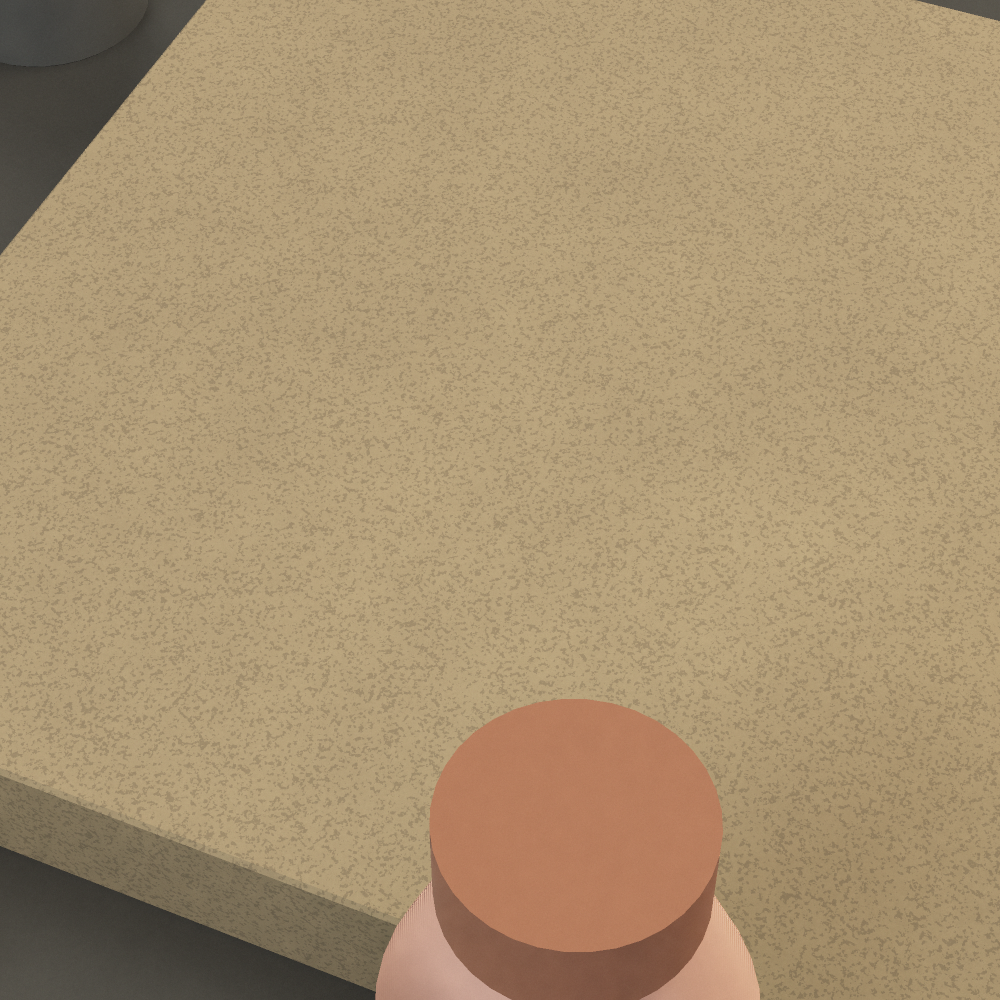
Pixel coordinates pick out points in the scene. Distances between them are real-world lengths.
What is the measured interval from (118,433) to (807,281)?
0.133 metres

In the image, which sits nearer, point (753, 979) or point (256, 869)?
point (753, 979)

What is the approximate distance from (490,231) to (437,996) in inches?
8.66

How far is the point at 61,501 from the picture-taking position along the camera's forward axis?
0.388 meters

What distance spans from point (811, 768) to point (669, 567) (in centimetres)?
4.6

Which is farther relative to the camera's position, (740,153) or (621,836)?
(740,153)

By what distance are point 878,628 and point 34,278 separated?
0.571 ft

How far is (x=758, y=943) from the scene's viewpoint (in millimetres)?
332

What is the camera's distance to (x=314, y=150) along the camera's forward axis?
0.446 metres

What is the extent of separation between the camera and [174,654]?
1.203 feet

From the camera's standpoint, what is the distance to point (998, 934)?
0.333 m

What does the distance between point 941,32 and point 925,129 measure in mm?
32

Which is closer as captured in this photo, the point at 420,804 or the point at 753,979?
the point at 753,979

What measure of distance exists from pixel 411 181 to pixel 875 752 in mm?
156

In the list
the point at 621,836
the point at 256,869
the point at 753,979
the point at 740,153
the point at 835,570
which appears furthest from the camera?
the point at 740,153

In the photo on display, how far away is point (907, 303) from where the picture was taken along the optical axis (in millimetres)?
418

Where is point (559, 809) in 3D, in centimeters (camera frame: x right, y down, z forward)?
(0.6, 3.2, 22.6)

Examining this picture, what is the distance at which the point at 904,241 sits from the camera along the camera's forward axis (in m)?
0.429

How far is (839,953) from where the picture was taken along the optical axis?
33.1 centimetres

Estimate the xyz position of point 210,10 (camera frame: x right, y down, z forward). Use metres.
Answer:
(-0.062, -0.105, 0.475)

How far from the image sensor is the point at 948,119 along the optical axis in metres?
0.452

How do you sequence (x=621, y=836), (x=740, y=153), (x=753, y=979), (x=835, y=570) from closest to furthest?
1. (x=621, y=836)
2. (x=753, y=979)
3. (x=835, y=570)
4. (x=740, y=153)

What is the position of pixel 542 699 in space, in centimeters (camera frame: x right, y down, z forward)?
(0.7, 3.3, 36.1)
